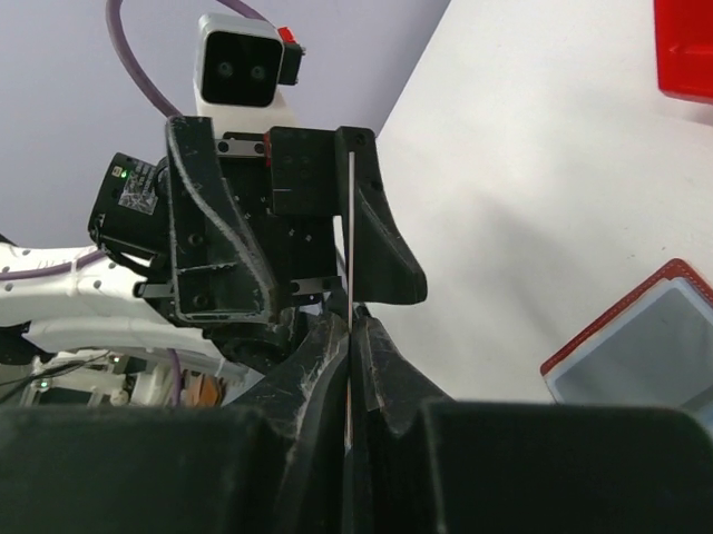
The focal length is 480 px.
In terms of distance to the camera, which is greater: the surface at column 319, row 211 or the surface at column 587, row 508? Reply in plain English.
Given the surface at column 319, row 211 and the surface at column 587, row 508, the farther one from the lens is the surface at column 319, row 211.
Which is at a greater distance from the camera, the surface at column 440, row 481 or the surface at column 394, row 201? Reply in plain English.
Between the surface at column 394, row 201 and the surface at column 440, row 481, the one that lies farther from the camera is the surface at column 394, row 201.
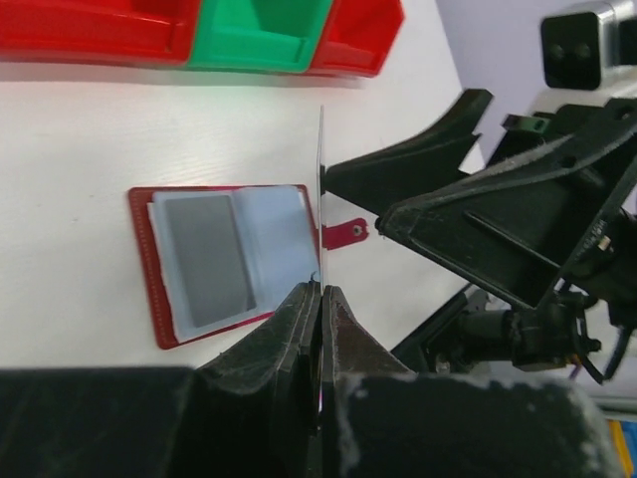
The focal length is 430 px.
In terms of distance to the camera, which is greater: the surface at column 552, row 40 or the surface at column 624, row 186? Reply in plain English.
Given the surface at column 552, row 40 and the surface at column 624, row 186, the farther one from the lens is the surface at column 552, row 40.
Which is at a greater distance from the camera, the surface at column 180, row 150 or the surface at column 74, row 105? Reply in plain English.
Between the surface at column 74, row 105 and the surface at column 180, row 150, the one that lies farther from the camera is the surface at column 180, row 150.
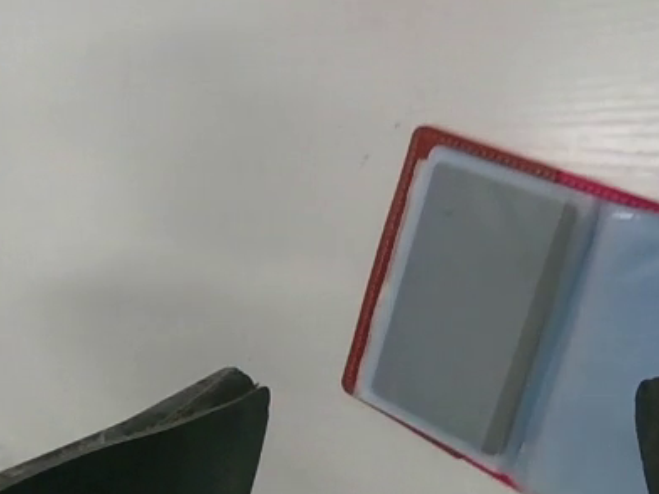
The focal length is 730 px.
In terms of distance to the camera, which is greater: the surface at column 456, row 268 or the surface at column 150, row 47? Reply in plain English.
Given the surface at column 456, row 268 and the surface at column 150, row 47, the farther one from the lens is the surface at column 150, row 47.
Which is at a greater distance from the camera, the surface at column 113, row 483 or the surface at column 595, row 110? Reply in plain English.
Between the surface at column 595, row 110 and the surface at column 113, row 483, the one that lies farther from the camera is the surface at column 595, row 110.
